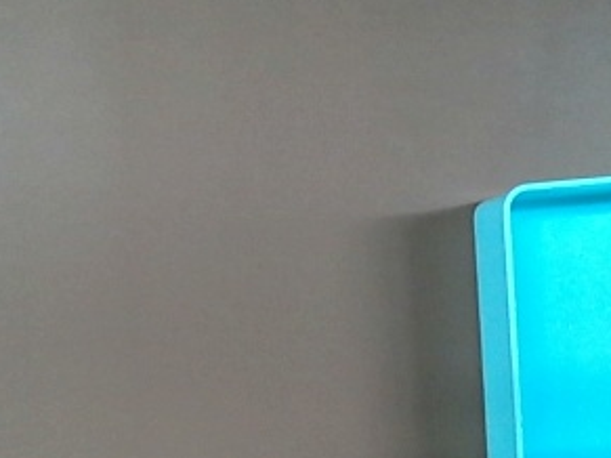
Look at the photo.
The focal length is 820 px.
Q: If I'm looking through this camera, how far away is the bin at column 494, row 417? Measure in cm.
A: 56.3 cm
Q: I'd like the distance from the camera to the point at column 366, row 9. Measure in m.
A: 0.585 m
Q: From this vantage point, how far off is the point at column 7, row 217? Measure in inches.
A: 22.4 in
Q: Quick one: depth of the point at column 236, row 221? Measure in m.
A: 0.582 m
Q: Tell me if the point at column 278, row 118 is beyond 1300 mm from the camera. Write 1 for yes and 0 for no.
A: 0
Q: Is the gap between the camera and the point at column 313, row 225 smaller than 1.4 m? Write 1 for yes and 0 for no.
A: 1
